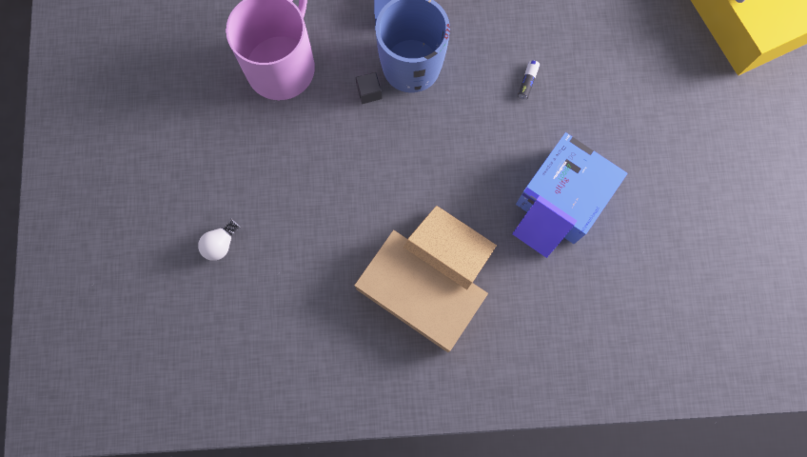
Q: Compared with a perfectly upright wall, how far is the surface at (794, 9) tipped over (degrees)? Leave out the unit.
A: 90
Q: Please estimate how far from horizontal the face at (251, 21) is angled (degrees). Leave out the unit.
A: 90
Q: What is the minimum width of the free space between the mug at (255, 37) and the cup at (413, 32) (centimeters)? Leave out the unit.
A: 8.3
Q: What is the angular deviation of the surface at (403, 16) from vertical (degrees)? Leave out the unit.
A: 2
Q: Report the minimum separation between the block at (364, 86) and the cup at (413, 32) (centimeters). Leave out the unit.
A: 0.9
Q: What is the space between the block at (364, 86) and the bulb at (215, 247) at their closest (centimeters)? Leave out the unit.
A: 22.0
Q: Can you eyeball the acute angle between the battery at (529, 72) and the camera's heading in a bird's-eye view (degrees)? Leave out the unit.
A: 19
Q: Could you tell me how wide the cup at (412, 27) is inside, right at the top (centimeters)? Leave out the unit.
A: 7.8
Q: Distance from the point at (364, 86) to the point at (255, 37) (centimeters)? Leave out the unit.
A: 15.8
